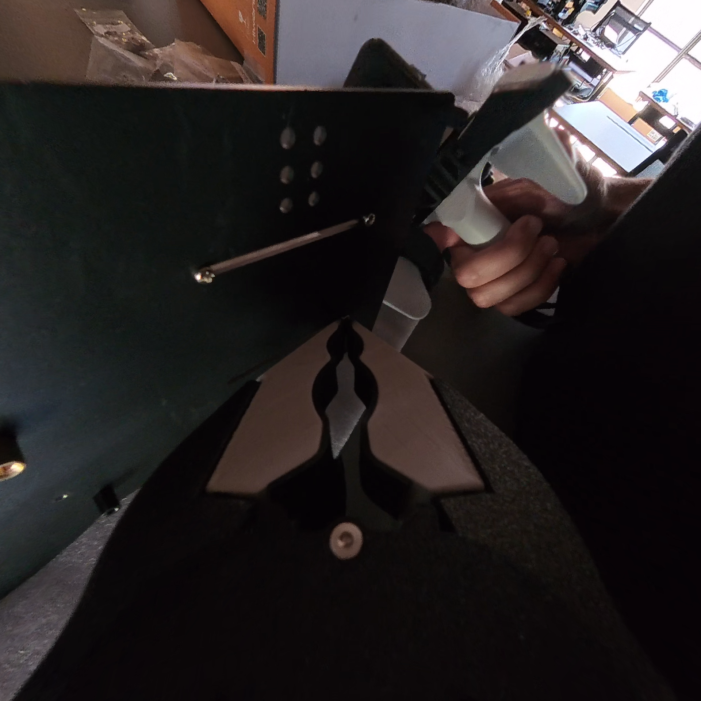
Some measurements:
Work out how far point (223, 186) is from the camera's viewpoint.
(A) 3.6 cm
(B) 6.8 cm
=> (B)
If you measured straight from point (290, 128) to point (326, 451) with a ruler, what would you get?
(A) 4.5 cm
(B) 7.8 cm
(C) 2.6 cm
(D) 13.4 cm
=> (B)
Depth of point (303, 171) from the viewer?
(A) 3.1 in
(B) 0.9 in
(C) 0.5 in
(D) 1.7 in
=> (A)
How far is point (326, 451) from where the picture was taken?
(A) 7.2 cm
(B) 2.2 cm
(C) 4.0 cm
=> (A)
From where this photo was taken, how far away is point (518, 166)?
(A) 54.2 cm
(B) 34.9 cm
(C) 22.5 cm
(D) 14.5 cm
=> (D)
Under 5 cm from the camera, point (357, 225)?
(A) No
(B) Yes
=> (A)
